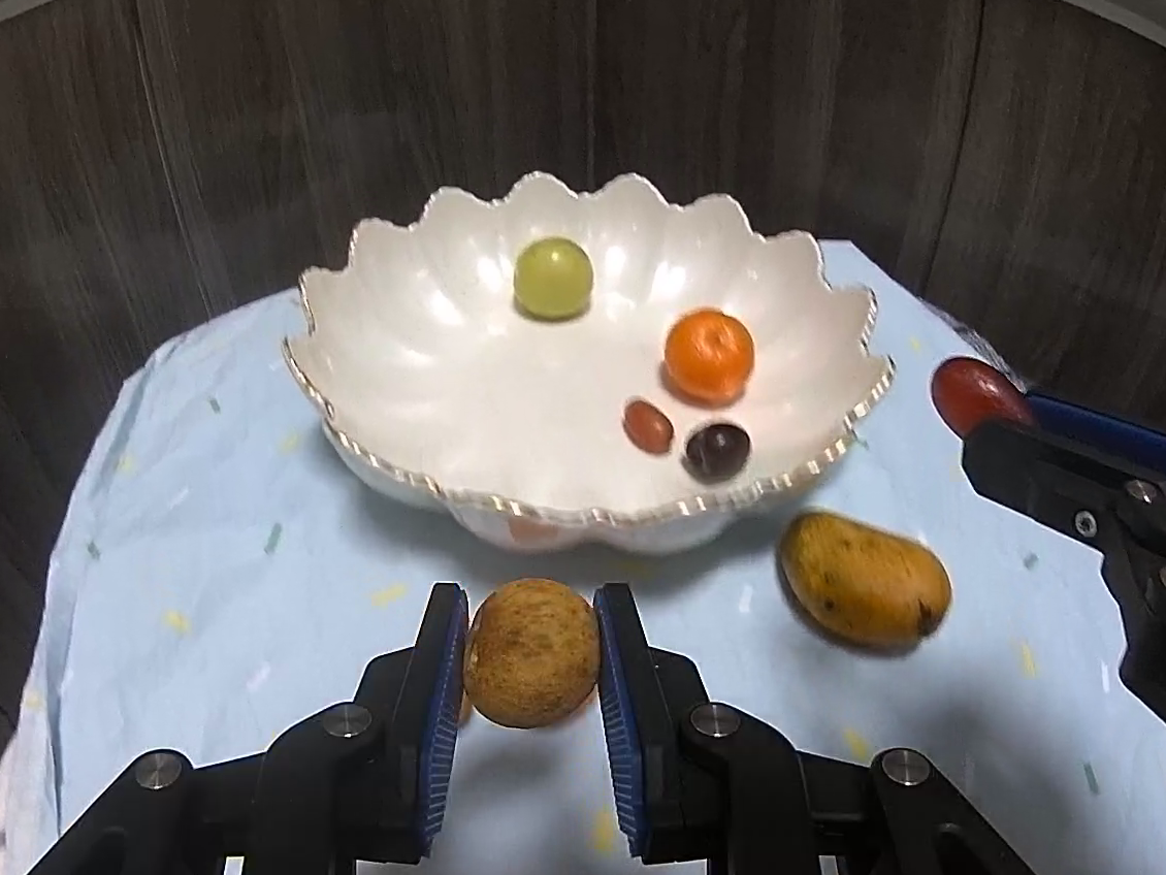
- Which would the camera see as farther away: the pale blue cloth or the green grape?
- The green grape.
- Width of the green grape greater than 2 cm?
- Yes.
- what's the real distance the pale blue cloth near 229,584 to the green grape near 550,271
- 23.4 cm.
